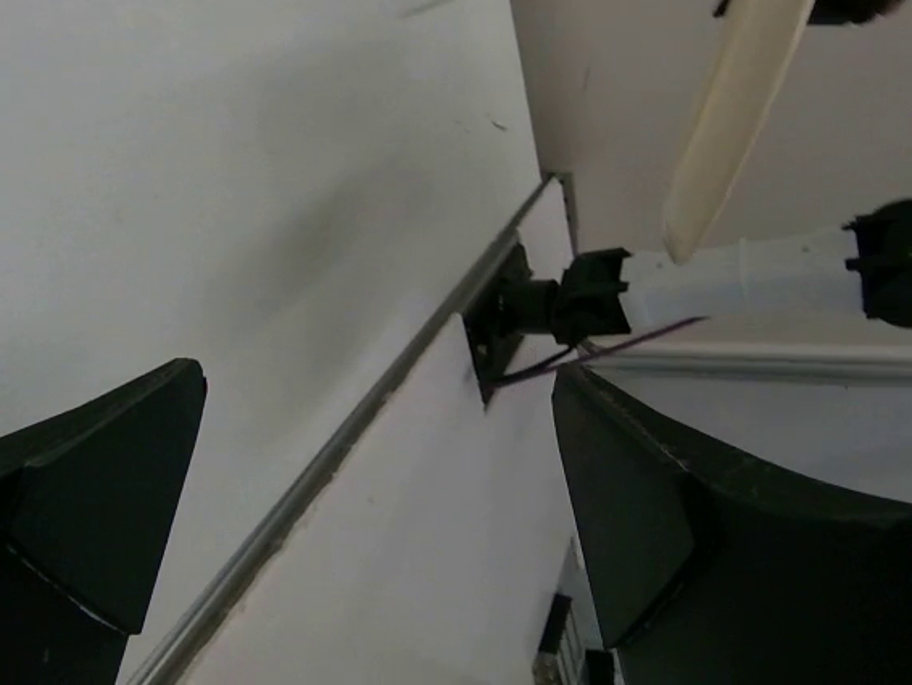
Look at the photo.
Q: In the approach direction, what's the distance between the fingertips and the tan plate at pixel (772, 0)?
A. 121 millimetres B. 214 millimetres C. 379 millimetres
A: A
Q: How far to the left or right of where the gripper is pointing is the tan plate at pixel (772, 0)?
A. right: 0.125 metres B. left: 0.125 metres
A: A
